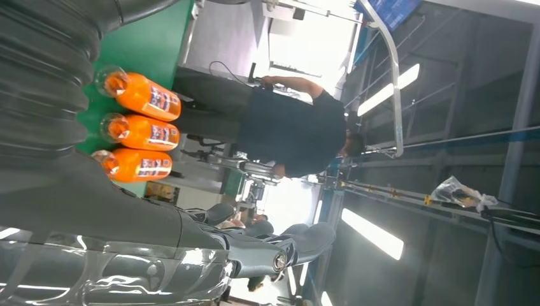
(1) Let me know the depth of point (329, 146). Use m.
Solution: 1.53
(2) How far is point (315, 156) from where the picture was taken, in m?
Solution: 1.55
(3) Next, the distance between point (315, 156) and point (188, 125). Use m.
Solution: 0.72
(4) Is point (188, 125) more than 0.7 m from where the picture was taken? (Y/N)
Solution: Y
